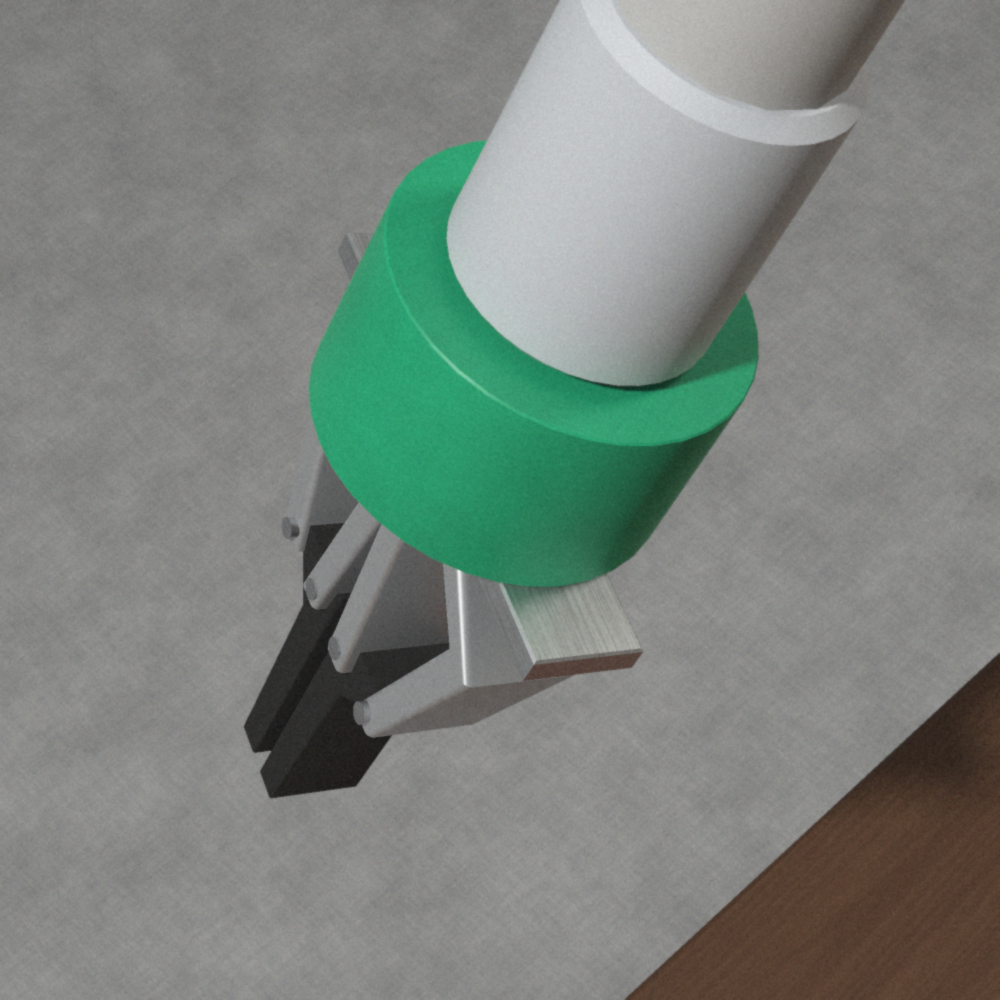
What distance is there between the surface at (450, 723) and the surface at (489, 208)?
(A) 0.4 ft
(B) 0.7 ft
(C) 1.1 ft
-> A
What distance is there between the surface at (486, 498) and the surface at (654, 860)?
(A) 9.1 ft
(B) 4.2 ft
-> B
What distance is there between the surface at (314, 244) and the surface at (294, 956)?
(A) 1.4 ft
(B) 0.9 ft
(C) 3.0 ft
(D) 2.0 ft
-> D
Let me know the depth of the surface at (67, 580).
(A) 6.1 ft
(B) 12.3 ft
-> A
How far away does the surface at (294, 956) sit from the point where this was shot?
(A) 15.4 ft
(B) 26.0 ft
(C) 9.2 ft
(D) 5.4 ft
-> D
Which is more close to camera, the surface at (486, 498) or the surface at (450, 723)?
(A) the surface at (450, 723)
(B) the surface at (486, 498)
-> B
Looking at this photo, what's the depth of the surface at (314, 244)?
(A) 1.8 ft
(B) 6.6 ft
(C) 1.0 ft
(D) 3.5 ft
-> B
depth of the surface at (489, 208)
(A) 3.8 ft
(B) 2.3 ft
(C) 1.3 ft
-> C
